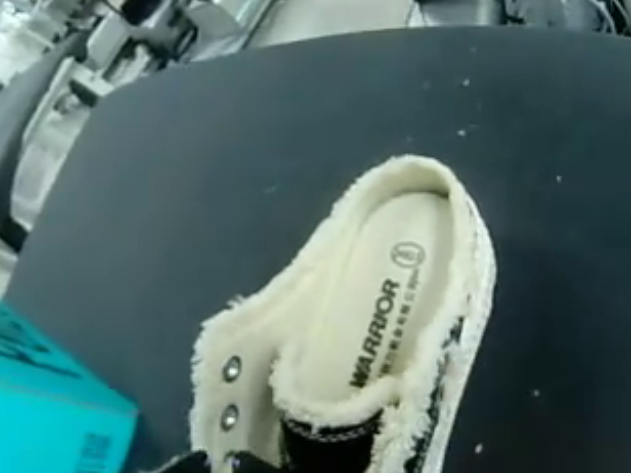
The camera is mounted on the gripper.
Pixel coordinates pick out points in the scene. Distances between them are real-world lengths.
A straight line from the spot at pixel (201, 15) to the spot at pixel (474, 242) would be 198.2 cm long.
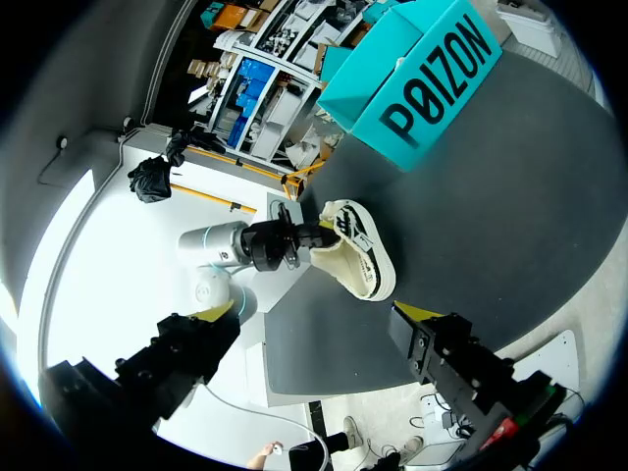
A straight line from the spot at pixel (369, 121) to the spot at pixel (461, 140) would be 17.0 cm long.
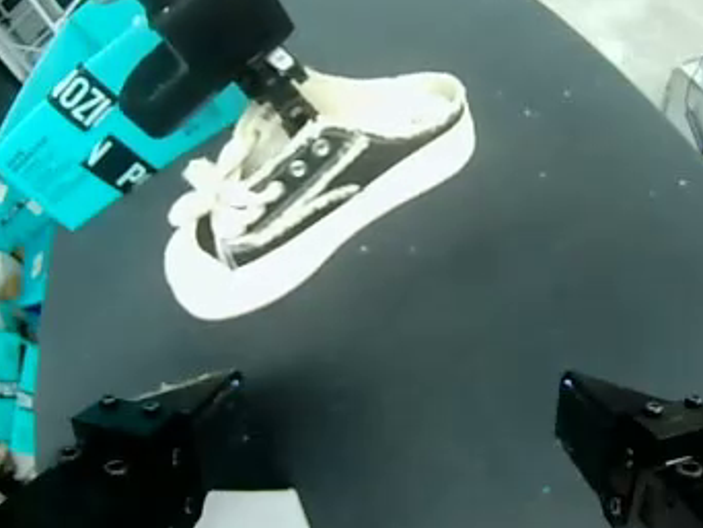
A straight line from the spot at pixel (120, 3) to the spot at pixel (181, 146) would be 41.3 cm long.
